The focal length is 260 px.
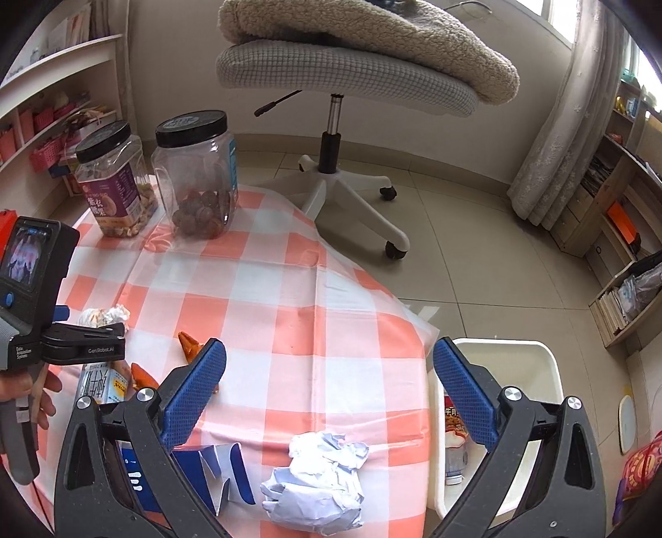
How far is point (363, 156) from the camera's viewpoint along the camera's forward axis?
110.7 centimetres

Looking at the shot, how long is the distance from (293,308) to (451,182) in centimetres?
120.2

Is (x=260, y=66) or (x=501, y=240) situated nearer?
(x=260, y=66)

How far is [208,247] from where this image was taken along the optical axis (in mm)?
311

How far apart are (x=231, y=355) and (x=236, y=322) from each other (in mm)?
38

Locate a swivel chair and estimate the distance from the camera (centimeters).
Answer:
[344,82], 28.3 centimeters

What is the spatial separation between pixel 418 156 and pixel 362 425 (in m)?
1.189

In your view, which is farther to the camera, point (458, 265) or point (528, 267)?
point (528, 267)

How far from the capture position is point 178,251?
0.300 metres

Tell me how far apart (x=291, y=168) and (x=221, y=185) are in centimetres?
79.0

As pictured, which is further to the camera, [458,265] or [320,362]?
[458,265]

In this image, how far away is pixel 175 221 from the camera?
11.99 inches

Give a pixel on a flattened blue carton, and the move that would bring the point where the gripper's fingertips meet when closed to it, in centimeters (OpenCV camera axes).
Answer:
(224,472), offset (-8.7, 12.5, 1.4)

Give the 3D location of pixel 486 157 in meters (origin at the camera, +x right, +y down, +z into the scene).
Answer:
(0.802, -0.579, 1.042)

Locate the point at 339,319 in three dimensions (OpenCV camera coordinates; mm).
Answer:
(9, 53, 270)

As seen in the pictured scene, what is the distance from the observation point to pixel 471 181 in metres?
1.139

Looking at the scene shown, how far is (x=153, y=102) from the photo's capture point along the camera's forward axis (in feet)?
2.653

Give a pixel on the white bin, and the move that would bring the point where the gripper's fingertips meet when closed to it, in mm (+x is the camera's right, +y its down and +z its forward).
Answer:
[534, 363], offset (308, 105, 147)

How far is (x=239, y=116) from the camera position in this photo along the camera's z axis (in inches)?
37.85

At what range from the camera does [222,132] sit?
0.250m

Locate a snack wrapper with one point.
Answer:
(455,418)

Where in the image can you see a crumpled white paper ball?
(318, 480)
